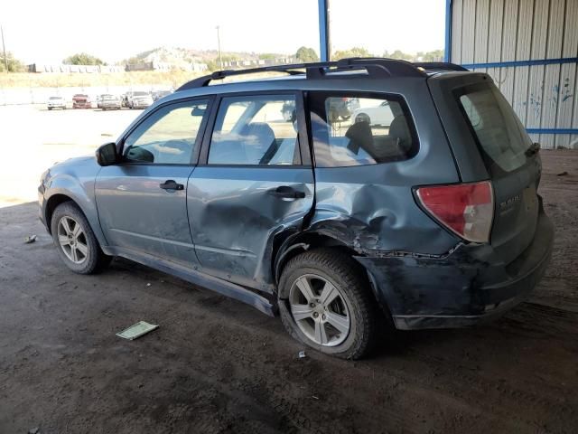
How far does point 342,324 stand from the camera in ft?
10.7

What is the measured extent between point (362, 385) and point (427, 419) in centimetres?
46

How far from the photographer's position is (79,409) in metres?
2.98

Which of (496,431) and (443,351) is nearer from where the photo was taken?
(496,431)

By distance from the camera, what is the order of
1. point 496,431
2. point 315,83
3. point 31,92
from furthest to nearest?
point 31,92 > point 315,83 > point 496,431

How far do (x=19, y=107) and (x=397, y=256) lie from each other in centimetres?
5491

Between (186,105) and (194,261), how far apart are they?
1265 millimetres

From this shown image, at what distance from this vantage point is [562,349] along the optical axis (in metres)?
3.32

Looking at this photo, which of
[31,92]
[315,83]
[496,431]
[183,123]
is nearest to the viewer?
[496,431]

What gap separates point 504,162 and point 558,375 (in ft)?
4.39

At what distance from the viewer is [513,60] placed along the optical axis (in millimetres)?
13523

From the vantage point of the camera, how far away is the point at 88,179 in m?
4.69

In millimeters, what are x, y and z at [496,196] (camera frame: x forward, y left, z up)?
(2730, -1126, 110)

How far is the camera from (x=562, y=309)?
3842 millimetres

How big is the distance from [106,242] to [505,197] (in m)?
3.57

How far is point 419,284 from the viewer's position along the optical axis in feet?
9.35

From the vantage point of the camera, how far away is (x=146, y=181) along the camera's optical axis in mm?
4133

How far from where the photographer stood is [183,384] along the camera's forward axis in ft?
10.4

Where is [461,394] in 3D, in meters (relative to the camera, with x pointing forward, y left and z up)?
(2.93, -1.01, -1.03)

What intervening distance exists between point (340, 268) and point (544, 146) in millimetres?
12656

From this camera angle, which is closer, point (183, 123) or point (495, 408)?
point (495, 408)

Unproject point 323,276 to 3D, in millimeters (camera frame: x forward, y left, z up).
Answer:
(3219, -223, -379)

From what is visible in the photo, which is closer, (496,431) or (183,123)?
(496,431)
